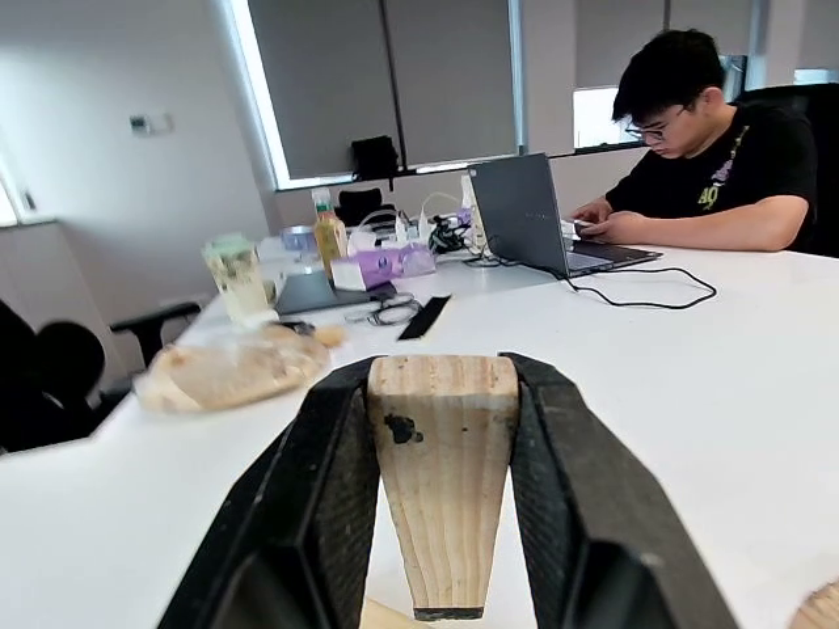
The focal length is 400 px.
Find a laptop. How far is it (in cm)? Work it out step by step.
Position in the image: (528, 245)
Opposite edges: (473, 165), (598, 272)
Apparent span = √((598 - 473)² + (272 - 165)²) = 165 px
Real span ≈ 37.8 cm
Depth = focal length · real span / apparent span = 400 · 37.8 / 165 = 91.6 cm
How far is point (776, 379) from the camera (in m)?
0.394
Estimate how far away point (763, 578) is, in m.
0.215
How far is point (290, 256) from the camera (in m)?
1.332
